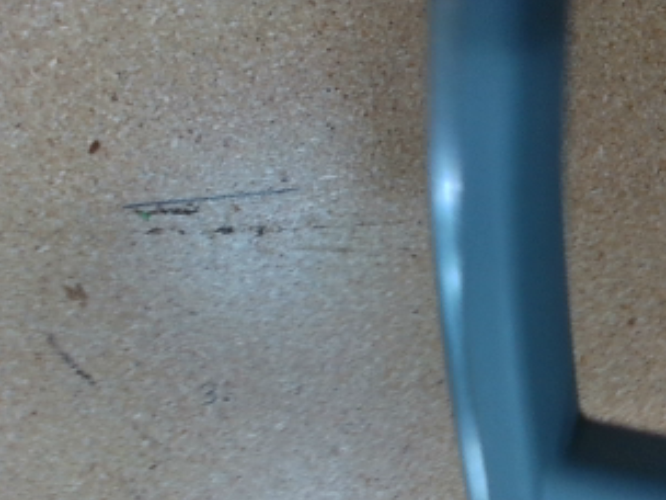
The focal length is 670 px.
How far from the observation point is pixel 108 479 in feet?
0.853

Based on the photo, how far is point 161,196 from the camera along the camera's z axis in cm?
23.7

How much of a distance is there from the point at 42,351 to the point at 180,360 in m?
0.049

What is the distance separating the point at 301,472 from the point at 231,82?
0.490 ft

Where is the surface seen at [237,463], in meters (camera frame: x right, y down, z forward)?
(-0.037, 0.083, 0.261)

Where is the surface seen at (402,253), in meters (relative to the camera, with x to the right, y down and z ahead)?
(0.025, 0.001, 0.245)

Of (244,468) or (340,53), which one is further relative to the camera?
(244,468)

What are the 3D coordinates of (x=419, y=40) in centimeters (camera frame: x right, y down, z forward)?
(2.9, -7.1, 22.8)

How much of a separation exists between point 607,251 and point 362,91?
0.108 meters

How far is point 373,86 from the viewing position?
0.231 meters

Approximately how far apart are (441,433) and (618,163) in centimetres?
12.1

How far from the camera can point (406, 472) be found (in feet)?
0.868

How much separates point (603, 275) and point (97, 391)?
193 mm

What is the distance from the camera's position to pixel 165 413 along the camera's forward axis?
0.255m

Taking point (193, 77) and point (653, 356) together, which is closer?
point (193, 77)

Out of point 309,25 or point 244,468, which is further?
point 244,468

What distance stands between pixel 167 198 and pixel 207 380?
0.070 m

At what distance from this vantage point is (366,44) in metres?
0.228

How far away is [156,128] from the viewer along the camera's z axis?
0.231 m

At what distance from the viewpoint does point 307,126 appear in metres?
0.233

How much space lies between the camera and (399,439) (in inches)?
10.29
